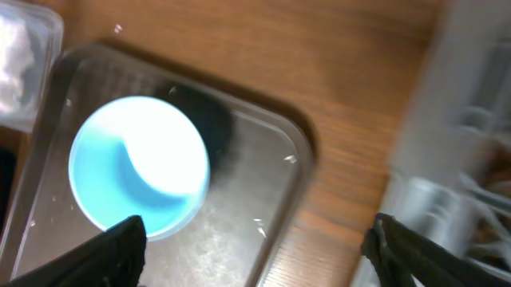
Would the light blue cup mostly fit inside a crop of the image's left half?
yes
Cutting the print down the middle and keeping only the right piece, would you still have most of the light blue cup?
no
